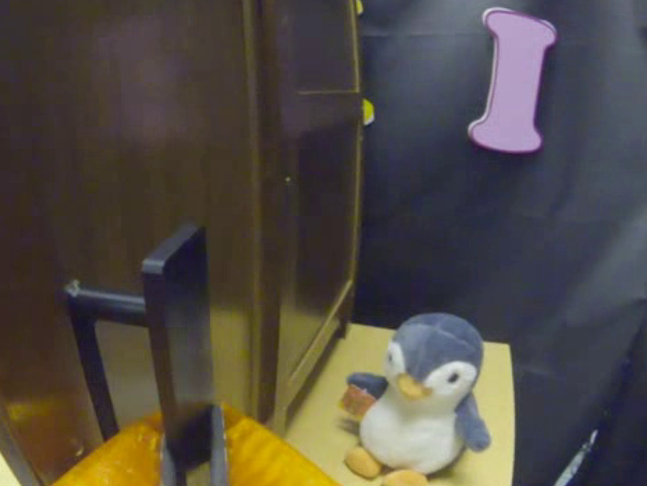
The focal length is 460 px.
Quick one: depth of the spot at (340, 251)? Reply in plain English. It's roughly 0.584 m from the lens.
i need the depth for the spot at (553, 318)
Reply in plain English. Depth: 0.846 m.
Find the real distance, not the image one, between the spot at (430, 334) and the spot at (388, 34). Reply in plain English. Estimated: 0.618 m.
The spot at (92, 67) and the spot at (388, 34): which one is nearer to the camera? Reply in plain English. Closer: the spot at (92, 67)
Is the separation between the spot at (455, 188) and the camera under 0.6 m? no
